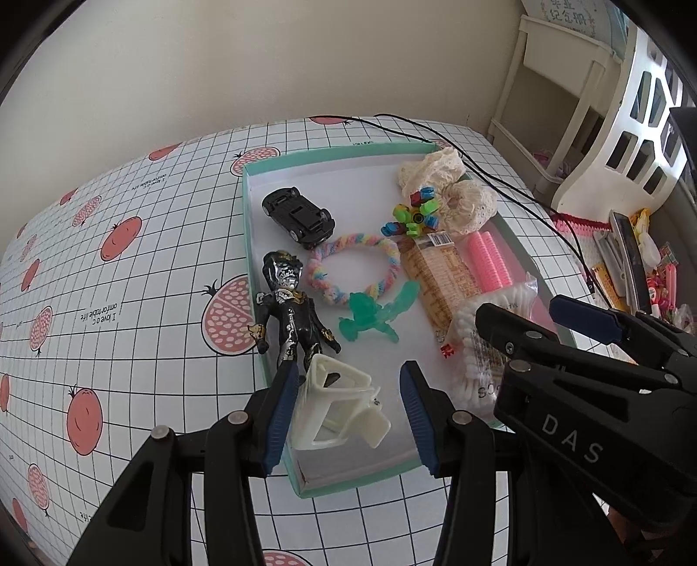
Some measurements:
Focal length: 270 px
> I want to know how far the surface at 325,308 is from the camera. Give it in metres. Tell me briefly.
About 0.197 m from the camera.
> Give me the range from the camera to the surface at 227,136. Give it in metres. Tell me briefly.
Somewhere near 0.330 m.
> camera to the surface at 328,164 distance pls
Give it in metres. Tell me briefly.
Roughly 0.270 m from the viewpoint.
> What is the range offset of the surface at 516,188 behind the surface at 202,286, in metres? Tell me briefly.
The gap is 0.084 m.
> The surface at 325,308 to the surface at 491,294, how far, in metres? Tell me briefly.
About 0.116 m, straight-line.
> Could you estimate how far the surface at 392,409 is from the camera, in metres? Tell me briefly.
It's about 0.165 m away.
